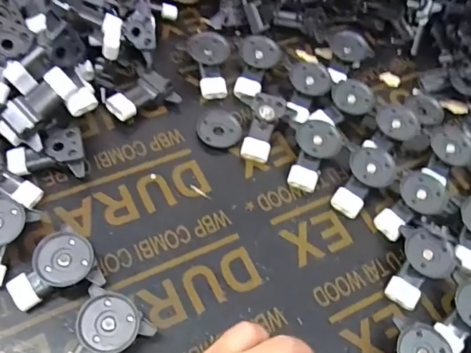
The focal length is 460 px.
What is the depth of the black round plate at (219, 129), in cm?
45.9
